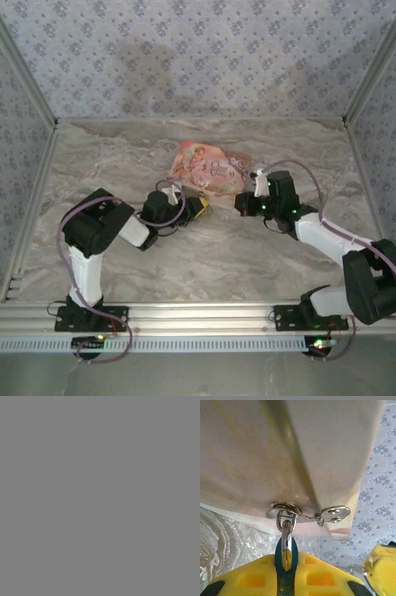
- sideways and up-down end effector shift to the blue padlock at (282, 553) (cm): left by 0.1, then up by 1.6
